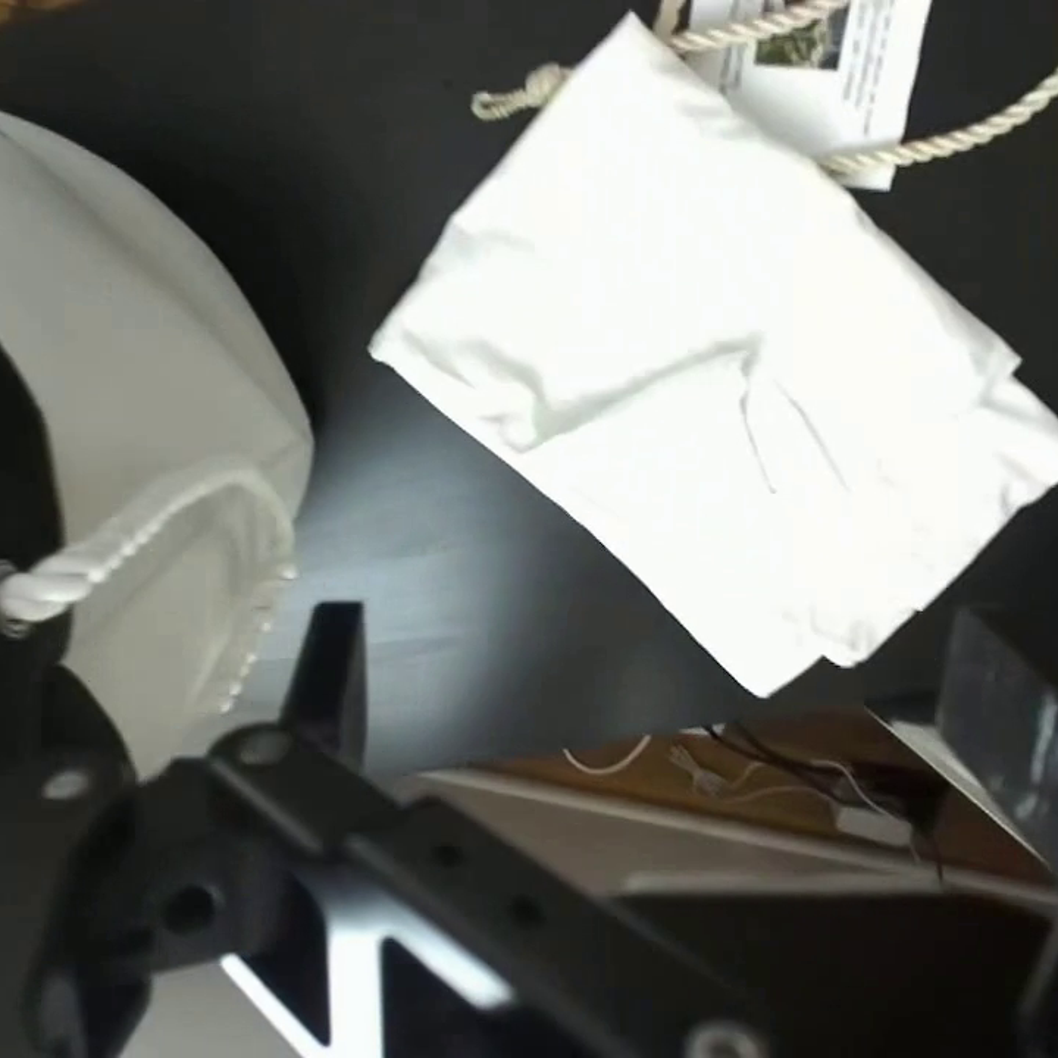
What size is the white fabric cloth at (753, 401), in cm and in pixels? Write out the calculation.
Actual size ≈ 38.2 cm
Edge pixels: (495, 171), (953, 579)
Size in the image = sqrt((953 - 495)^2 + (579 - 171)^2) = 613 px
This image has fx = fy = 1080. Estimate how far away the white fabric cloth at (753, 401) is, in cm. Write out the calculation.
Depth = focal length * actual size / size in the image = 1080 * 38.2 / 613 = 67.3 cm
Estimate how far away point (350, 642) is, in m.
0.14
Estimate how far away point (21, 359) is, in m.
0.37
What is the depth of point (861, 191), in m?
0.63
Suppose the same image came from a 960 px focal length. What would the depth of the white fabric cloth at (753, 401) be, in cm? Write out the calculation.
Depth = focal length * actual size / size in the image = 960 * 38.2 / 613 = 59.8 cm
